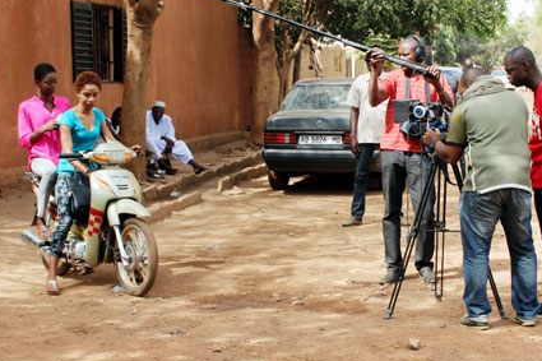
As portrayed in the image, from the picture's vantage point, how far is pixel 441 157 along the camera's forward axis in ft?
17.7

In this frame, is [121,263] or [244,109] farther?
[244,109]

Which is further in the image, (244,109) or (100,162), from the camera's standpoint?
(244,109)

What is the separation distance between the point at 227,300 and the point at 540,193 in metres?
2.35

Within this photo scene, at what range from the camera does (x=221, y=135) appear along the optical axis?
1858 centimetres

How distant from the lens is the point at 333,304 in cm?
613

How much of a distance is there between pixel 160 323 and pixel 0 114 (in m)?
5.84

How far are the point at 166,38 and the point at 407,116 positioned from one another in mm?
10523

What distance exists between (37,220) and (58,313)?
4.48 ft

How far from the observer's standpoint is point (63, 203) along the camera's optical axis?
670cm

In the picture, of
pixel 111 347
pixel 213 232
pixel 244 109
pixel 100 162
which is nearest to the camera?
pixel 111 347

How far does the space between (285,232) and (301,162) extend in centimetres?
277

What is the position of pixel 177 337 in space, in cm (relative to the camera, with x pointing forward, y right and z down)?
(533, -56, 94)

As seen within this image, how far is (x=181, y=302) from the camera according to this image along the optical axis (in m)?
6.29

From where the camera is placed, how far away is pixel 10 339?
5.33 metres

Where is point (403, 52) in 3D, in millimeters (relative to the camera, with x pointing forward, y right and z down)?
(6428, 989, -952)

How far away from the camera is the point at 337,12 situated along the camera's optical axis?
21.3 meters

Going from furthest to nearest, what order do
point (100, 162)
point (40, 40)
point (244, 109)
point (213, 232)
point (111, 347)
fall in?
point (244, 109) > point (40, 40) > point (213, 232) > point (100, 162) > point (111, 347)

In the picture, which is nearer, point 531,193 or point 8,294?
point 531,193

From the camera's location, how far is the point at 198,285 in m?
6.87

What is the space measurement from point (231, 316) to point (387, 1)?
1563 cm

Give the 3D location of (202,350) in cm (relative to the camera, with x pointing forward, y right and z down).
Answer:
(502, -39, 96)

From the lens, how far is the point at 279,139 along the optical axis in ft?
39.8
